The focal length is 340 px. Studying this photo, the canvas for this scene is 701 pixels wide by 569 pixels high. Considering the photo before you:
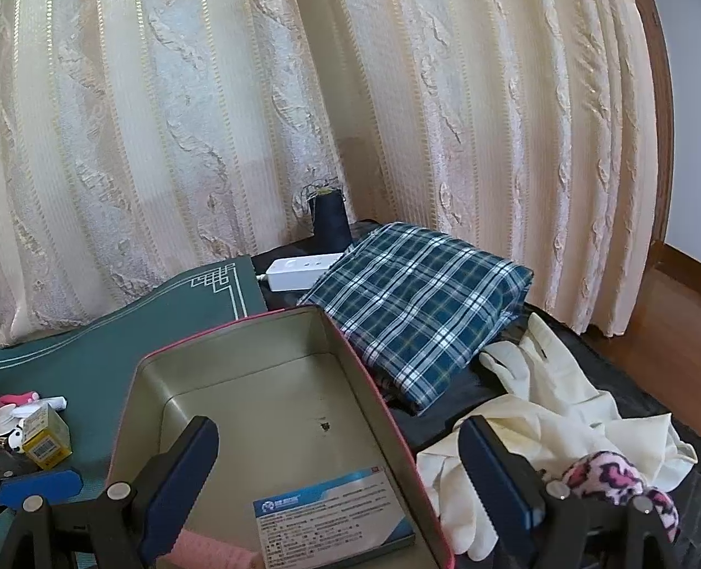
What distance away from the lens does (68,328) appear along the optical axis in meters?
0.460

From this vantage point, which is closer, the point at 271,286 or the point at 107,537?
the point at 107,537

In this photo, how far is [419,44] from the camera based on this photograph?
1.294 feet

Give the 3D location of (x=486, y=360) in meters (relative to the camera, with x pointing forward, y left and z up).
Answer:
(0.262, -0.114, -0.060)

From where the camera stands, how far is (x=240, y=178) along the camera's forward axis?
52.2 cm

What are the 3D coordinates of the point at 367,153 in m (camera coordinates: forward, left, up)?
(0.566, -0.032, 0.231)

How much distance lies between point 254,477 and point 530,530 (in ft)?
0.678

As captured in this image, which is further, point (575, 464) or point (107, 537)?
point (575, 464)

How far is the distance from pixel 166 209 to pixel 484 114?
58.9 cm

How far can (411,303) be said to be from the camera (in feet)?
0.898

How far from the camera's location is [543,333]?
0.258m

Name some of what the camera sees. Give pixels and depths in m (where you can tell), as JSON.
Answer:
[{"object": "pink hair roller", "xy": [220, 556], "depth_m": 0.132}, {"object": "yellow carton", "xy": [45, 437]}, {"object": "blue-and-white medicine box", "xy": [330, 515], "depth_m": 0.158}, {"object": "pink-rimmed tin", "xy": [371, 393], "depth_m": 0.201}, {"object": "plaid cloth", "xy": [415, 304], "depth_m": 0.270}, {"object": "white power strip", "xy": [300, 271], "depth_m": 0.442}]

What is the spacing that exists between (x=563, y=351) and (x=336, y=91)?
0.513 m

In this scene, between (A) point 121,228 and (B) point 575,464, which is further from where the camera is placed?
(A) point 121,228

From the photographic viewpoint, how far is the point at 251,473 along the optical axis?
212 mm

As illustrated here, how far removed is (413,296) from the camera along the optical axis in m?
0.277

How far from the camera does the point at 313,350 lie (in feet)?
1.041

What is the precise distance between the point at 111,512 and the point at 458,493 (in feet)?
0.607
